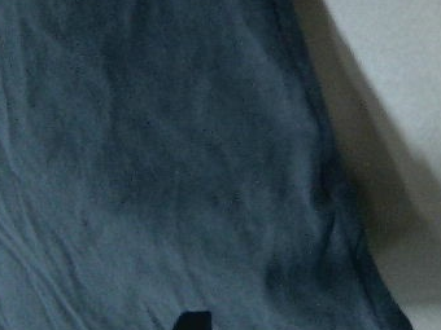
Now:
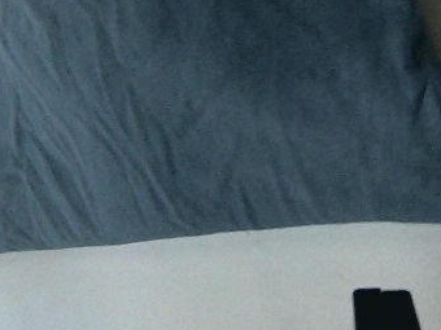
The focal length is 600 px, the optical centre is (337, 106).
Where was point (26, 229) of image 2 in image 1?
out of view
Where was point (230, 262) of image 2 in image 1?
out of view
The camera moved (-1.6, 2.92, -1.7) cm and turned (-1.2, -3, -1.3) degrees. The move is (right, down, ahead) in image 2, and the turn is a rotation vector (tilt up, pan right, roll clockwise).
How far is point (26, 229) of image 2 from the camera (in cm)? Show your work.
Match in image 1: out of view, so can't triangulate
Depth ≈ 30.4 cm
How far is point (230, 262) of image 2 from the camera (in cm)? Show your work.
Match in image 1: out of view, so can't triangulate
Depth ≈ 24.6 cm
